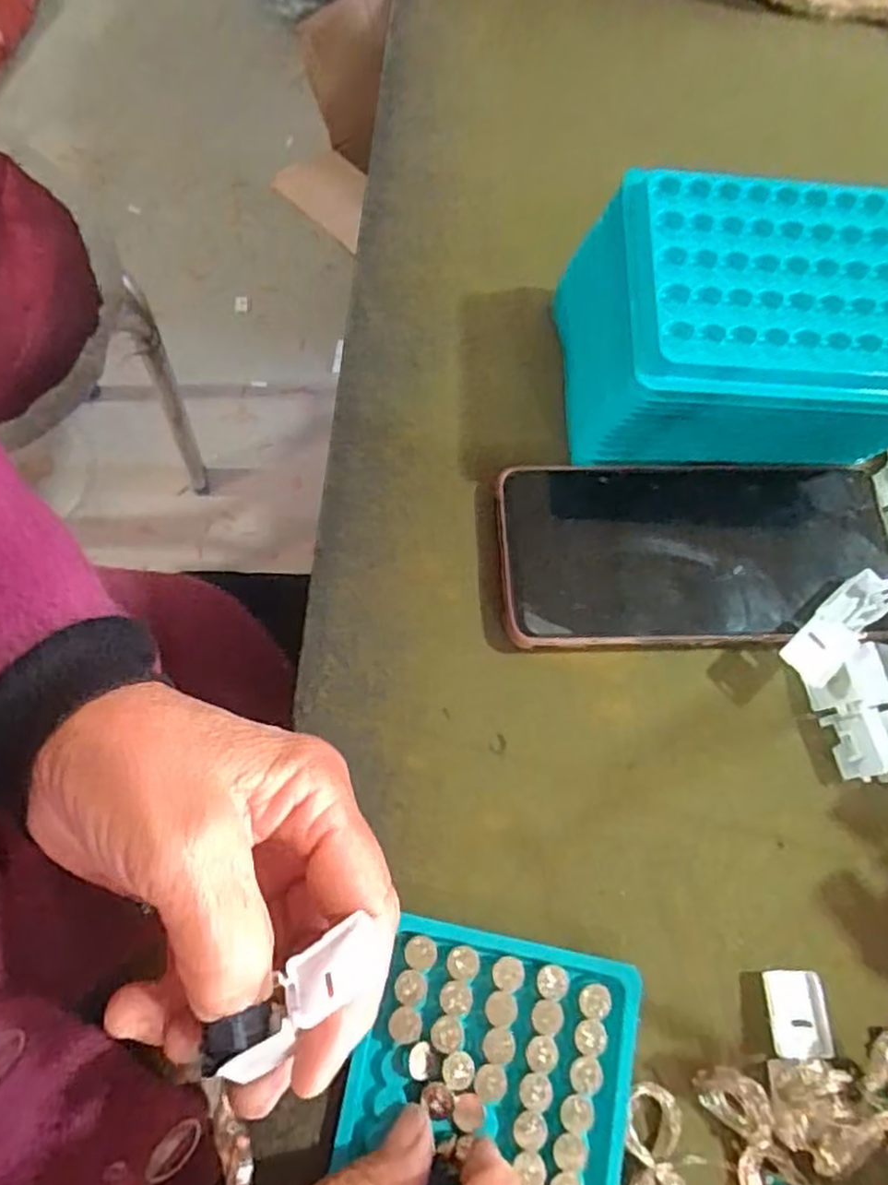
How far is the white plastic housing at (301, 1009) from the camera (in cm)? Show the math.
Edges: (203, 1078), (381, 933)
True size ≈ 6.1 cm
Apparent size = √((381 - 203)² + (1078 - 933)²) = 230 px
Focal length ≈ 720 px
Depth = focal length × true size / apparent size = 720 × 6.1 / 230 = 19.1 cm
